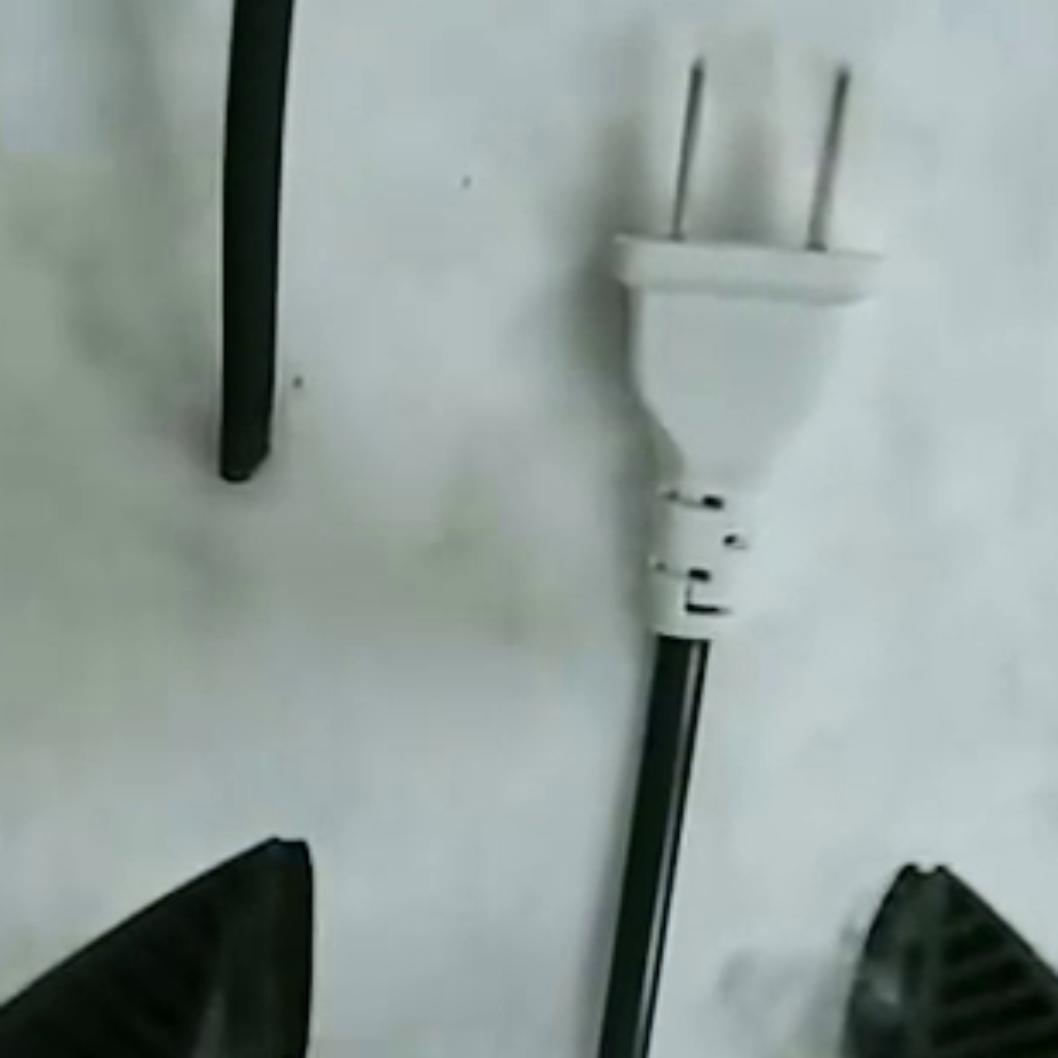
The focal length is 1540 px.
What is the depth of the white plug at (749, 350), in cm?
15.5
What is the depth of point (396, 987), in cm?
16.9
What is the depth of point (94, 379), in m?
0.16
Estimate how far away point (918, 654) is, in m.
0.16
